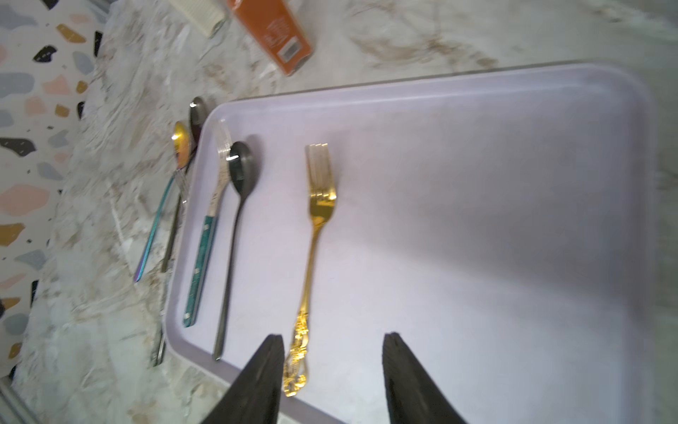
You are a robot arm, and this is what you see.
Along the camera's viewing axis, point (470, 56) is 19.2cm out.
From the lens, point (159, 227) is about 31.7cm away.
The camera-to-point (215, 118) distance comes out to 29.2cm.
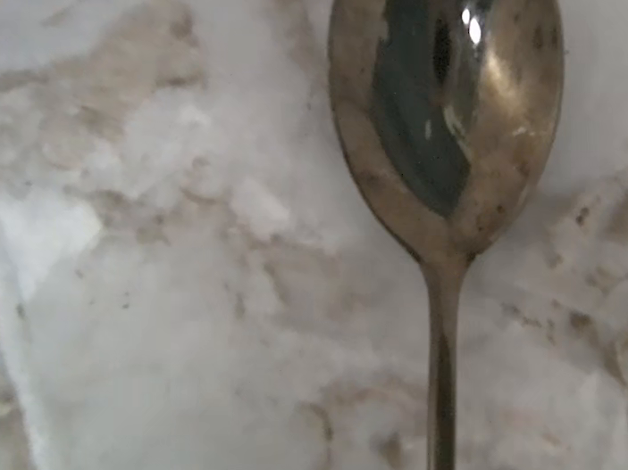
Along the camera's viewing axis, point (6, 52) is 12.3cm out.
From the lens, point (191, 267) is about 11.3cm away.
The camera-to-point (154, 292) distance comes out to 11.3cm.
